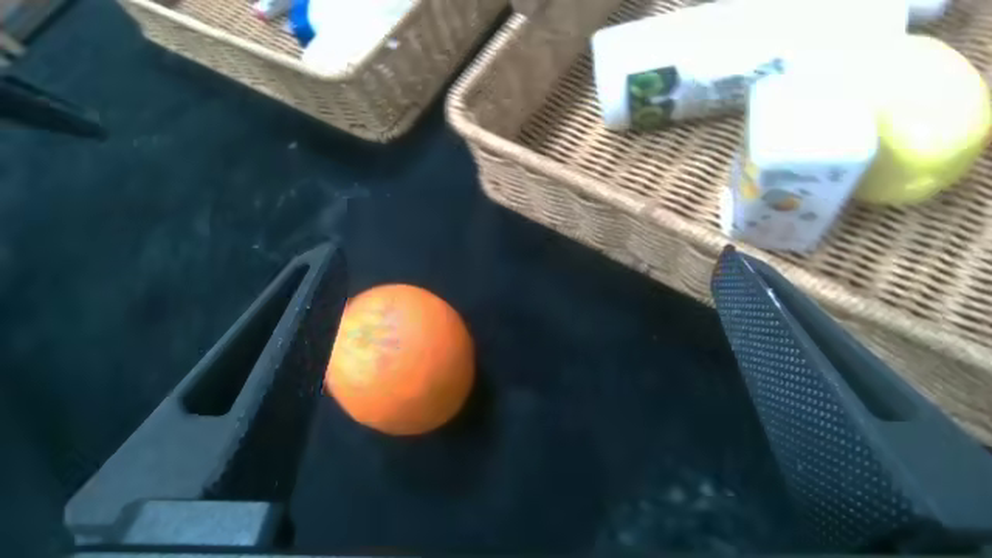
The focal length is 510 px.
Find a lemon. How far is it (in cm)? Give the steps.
Location: (927, 90)
Edges: (921, 201), (930, 37)
Size in pixels = √((930 − 921)² + (201 − 37)²) = 164 px
Real size ≈ 7.2 cm
Distance = focal length × real size / size in pixels = 510 × 7.2 / 164 = 22.4 cm
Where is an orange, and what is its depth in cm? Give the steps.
Location: (400, 366)
Edges: (383, 432), (424, 290)
Size in pixels = √((424 − 383)² + (432 − 290)²) = 148 px
Real size ≈ 6.9 cm
Distance = focal length × real size / size in pixels = 510 × 6.9 / 148 = 23.8 cm
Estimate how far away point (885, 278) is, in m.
0.241
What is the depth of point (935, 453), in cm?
7.2
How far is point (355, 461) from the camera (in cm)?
27.9
